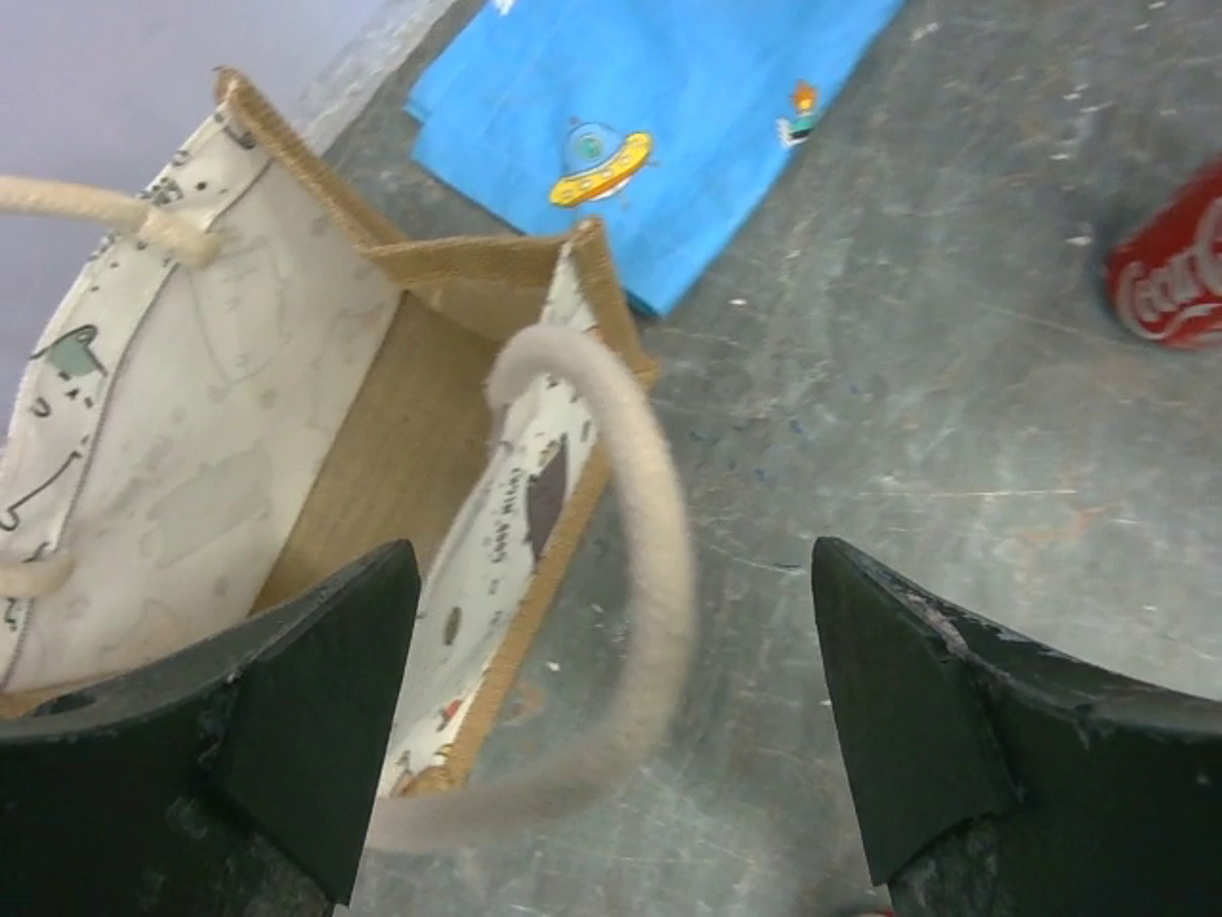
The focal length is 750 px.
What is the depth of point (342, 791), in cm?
10.9
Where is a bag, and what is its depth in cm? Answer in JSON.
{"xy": [252, 409], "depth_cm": 30.7}
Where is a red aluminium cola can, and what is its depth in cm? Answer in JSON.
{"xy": [1165, 276], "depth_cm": 29.0}
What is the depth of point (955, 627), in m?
0.097
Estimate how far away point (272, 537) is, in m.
0.350
